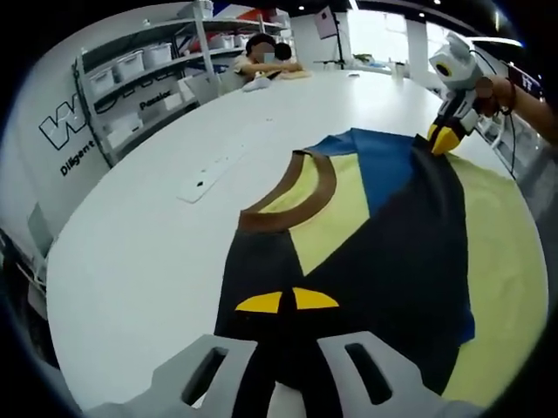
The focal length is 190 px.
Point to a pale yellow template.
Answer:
[511, 262]

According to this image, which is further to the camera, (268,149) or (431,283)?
(268,149)

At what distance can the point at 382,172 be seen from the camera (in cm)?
19.6

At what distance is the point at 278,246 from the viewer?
0.509 ft

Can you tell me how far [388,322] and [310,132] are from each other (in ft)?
0.998

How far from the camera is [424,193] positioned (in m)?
0.161

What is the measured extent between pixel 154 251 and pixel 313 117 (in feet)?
1.243

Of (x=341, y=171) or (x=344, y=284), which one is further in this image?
(x=341, y=171)

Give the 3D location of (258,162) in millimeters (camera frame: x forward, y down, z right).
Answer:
(261, -69, -37)

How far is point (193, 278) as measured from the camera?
0.146 metres

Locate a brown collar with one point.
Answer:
[301,192]

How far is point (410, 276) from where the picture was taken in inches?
4.31

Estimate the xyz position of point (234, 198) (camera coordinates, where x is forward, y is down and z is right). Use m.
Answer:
(0.212, -0.013, -0.057)

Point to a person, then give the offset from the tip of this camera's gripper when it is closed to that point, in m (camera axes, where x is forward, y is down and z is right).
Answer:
(265, 51), offset (0.920, -1.292, -0.141)

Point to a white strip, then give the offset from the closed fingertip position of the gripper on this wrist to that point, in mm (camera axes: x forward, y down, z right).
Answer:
(207, 177), offset (134, -100, -111)

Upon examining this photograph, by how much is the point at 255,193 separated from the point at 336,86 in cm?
72.0

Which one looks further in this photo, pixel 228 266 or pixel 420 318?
pixel 228 266

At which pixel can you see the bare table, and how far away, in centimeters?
(139, 253), 17.4 centimeters

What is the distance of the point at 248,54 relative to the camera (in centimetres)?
109.6

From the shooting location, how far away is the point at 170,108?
1527mm

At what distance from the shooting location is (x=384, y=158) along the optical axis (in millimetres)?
215

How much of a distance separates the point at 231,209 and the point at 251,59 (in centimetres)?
151.5

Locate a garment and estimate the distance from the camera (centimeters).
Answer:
(384, 253), 12.8 centimeters
